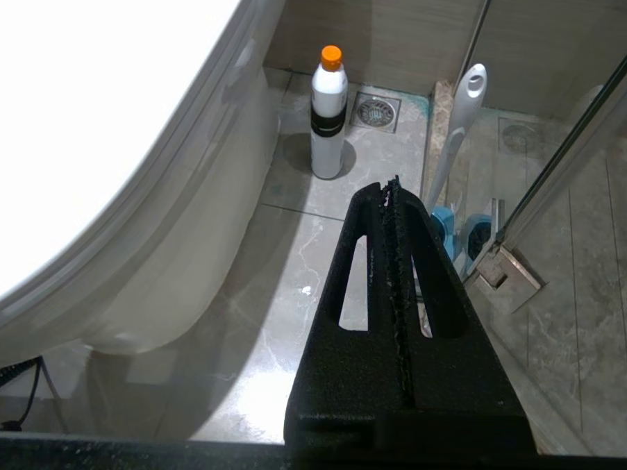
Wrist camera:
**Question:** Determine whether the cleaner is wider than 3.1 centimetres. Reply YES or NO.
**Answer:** YES.

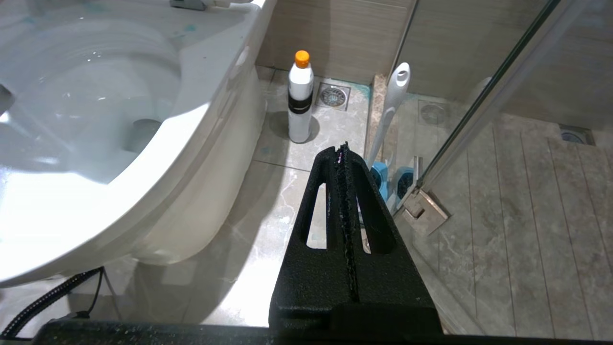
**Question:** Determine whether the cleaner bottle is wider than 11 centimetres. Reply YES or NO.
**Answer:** NO.

